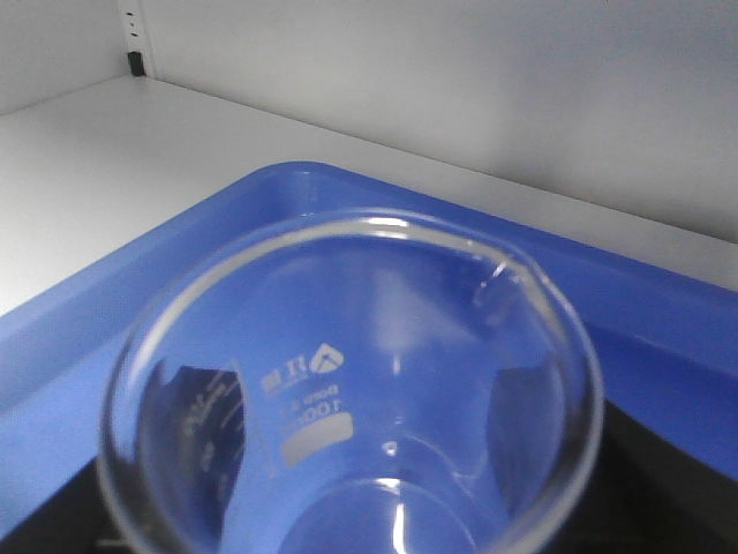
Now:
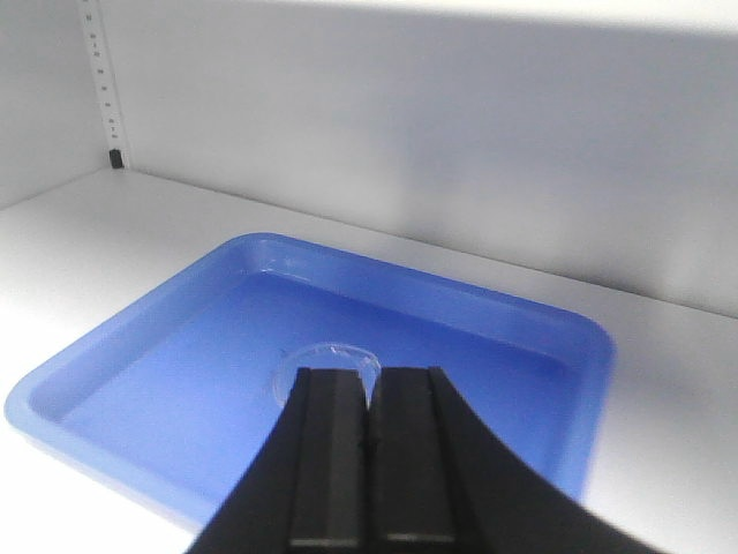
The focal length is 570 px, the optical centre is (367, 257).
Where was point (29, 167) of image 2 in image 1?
[28, 69]
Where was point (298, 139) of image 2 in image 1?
[358, 35]
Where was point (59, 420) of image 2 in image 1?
out of view
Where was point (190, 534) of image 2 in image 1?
out of view
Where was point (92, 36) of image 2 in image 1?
out of view
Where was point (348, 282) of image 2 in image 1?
hidden
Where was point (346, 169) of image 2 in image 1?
[422, 78]
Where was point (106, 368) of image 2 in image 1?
[68, 346]
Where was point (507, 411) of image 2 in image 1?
hidden
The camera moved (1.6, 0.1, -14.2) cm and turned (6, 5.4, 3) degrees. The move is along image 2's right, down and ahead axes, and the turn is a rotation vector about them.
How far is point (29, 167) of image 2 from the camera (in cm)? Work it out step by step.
Match in image 1: (28, 69)
Lens distortion: small
Corrected for the turn = (28, 69) rotated by (-6, -5.4, -3) degrees = (-47, 143)
Shift in x = -47 - 29 = -76 px
Pixels from centre = -47 - 367 = -414 px
Depth = (focal length * move right - pixels from centre * move ahead) / shift = (570 * 1.6 - (-414) * (-14.2)) / (-76) = (912 - 5878.8) / (-76) = -4966.8 / (-76) = 65.4 cm
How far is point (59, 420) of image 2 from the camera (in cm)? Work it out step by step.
Match in image 1: out of view, so can't triangulate
Estimated depth: about 36.0 cm
